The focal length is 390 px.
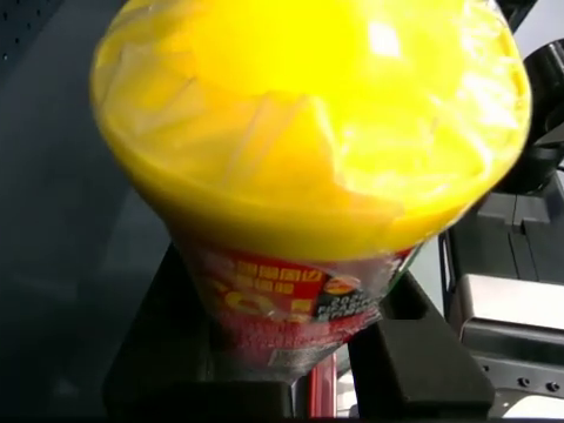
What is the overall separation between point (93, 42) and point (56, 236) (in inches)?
9.41

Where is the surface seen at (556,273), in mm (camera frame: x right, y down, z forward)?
(289, 66, 443)

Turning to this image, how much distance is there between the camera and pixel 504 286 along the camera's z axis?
0.430m

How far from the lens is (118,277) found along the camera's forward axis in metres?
0.248

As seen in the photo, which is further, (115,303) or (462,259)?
(462,259)

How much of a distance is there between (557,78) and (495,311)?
23.2 centimetres

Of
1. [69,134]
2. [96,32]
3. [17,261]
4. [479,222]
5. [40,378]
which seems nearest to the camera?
[40,378]

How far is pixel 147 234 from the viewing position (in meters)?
0.270

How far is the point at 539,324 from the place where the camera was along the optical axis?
16.15 inches

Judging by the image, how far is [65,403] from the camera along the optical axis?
20.3cm

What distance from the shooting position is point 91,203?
0.279 meters

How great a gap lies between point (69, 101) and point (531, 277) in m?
0.497

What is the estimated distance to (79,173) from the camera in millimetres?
294

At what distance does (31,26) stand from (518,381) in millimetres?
616

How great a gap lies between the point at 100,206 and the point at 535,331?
1.393 feet

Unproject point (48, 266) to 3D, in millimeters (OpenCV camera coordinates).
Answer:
(-157, 37, 247)

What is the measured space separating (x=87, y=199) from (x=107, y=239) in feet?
0.135

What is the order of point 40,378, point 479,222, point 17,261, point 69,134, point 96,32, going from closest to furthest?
point 40,378, point 17,261, point 69,134, point 96,32, point 479,222

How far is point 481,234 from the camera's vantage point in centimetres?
46.7

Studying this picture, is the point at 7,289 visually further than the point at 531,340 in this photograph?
No

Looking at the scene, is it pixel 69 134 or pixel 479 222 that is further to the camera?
pixel 479 222

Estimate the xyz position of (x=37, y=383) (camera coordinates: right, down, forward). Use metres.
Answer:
(-0.139, 0.098, 0.206)

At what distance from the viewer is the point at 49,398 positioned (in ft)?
0.665
